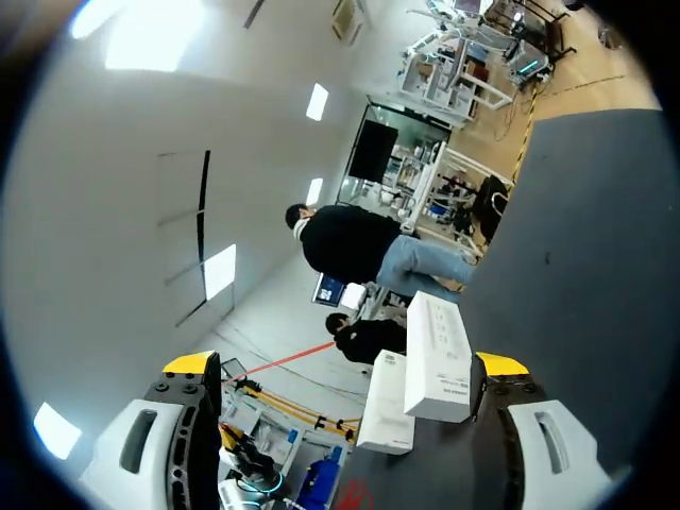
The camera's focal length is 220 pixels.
How far off is the surface at <463, 92> from the surface at <338, 99>, in m? Reply in plain English.
=> About 2.53 meters, straight-line.
What depth would a depth sensor at the camera report for the surface at <403, 253>, in m? Reply in plain English.
=> Approximately 1.29 meters.
Estimate depth: the surface at <338, 99>. Answer in m. Reply in plain English.
=> I'd say 3.63 meters.
Depth to the surface at <239, 299>, please. Answer in m. Reply in plain English.
=> Somewhere near 3.34 meters.
